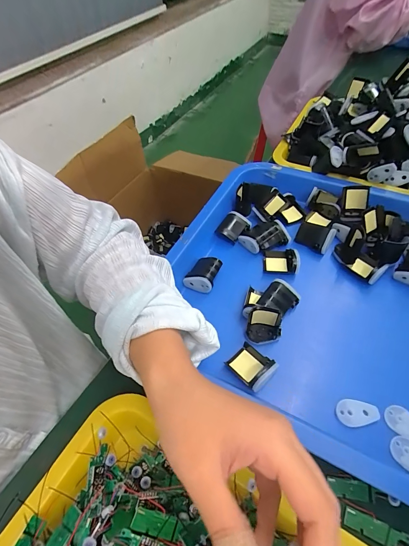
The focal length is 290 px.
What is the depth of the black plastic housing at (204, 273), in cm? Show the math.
Opposite edges: (210, 257), (195, 291)
Real size ≈ 4.5 cm
Apparent size = √((210 − 195)² + (291 − 257)²) = 37 px
Distance from the camera = focal length × real size ÷ apparent size = 290 × 4.5 ÷ 37 = 35.3 cm
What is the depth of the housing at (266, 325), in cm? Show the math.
Opposite edges: (263, 307), (263, 343)
Real size ≈ 3.7 cm
Apparent size = 343 − 307 = 36 px
Distance from the camera = focal length × real size ÷ apparent size = 290 × 3.7 ÷ 36 = 29.8 cm
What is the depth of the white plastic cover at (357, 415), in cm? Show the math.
Opposite edges: (334, 410), (380, 418)
Real size ≈ 4.0 cm
Apparent size = √((380 − 334)² + (418 − 410)²) = 47 px
Distance from the camera = focal length × real size ÷ apparent size = 290 × 4.0 ÷ 47 = 24.7 cm
